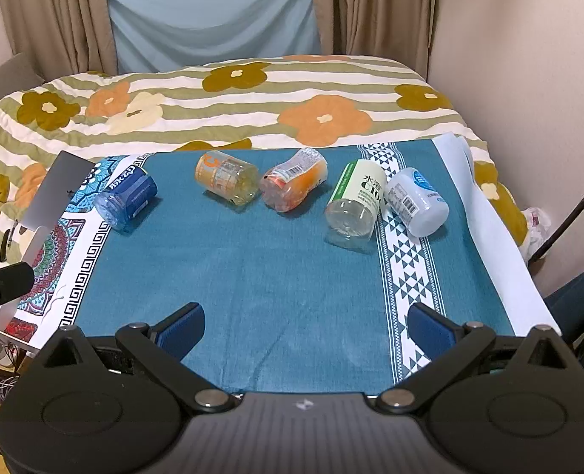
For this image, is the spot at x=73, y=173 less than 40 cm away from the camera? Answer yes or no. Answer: no
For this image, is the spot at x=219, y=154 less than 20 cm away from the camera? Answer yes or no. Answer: no
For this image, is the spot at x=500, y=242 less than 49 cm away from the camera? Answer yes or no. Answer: yes
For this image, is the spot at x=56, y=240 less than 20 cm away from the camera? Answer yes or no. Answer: no
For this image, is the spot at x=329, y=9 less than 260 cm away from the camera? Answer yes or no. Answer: yes
